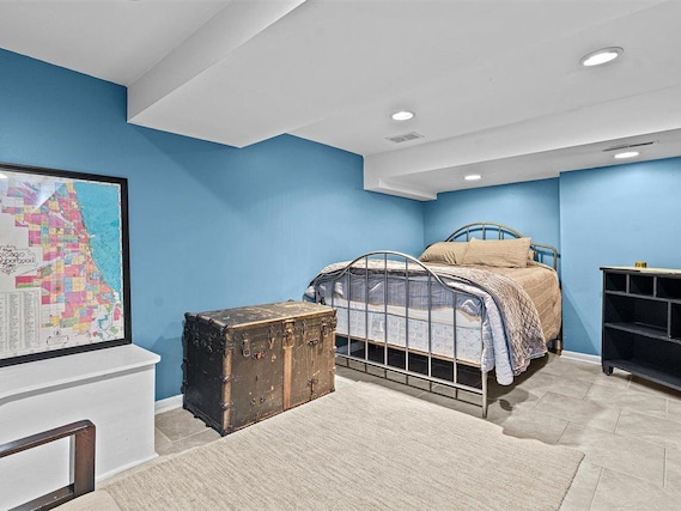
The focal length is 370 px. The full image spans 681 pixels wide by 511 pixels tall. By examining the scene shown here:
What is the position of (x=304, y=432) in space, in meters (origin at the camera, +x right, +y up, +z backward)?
(-0.22, -1.10, -2.27)

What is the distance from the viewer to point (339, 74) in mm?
1847

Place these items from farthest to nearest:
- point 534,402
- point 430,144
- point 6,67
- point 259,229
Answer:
1. point 430,144
2. point 259,229
3. point 534,402
4. point 6,67

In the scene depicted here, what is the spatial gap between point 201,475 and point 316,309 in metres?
1.36

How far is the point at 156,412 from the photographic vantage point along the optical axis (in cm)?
258

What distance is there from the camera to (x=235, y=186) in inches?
121

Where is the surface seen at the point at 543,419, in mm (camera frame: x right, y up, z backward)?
(1364, -1098, -2436)

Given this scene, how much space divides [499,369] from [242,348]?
1.66 metres

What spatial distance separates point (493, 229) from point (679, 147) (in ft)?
6.64

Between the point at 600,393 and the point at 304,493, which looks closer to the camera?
the point at 304,493

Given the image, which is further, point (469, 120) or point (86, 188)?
point (469, 120)

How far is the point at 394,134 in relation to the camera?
3576 mm

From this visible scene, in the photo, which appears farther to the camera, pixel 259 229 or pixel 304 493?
pixel 259 229

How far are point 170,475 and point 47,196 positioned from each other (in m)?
1.72

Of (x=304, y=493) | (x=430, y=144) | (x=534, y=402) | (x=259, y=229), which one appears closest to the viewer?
(x=304, y=493)

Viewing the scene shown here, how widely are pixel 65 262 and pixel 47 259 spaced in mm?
87

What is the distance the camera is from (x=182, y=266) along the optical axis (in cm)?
274

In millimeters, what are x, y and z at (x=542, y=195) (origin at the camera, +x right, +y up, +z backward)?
(2441, 723, -4386)

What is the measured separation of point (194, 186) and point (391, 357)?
2.44 metres

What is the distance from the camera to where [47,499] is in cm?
107

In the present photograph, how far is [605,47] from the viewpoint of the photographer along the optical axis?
1.99 metres

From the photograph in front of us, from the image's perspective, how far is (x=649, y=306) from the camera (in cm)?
333

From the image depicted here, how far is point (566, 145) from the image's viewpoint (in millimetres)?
2977
